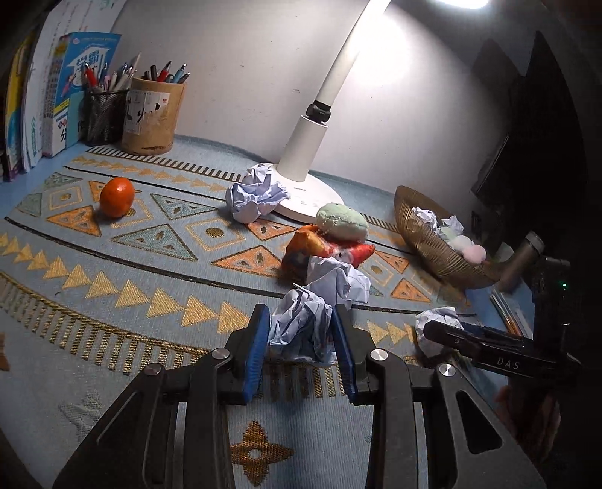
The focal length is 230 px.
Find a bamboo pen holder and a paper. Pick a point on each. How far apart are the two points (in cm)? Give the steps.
Bamboo pen holder: at (153, 104), depth: about 23.3 cm
Paper: at (249, 199), depth: about 23.2 cm
Offset across the image: about 22.2 cm
Depth offset = 23.3 - 23.2 = 0.1 cm
Distance = sqrt(offset across the image^2 + depth offset^2) = sqrt(22.2^2 + 0.1^2) = 22.2 cm
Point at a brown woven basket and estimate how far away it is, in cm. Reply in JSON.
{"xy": [442, 260], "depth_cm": 28.7}
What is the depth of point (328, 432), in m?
0.118
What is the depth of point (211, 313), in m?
0.156
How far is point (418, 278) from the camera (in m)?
0.321
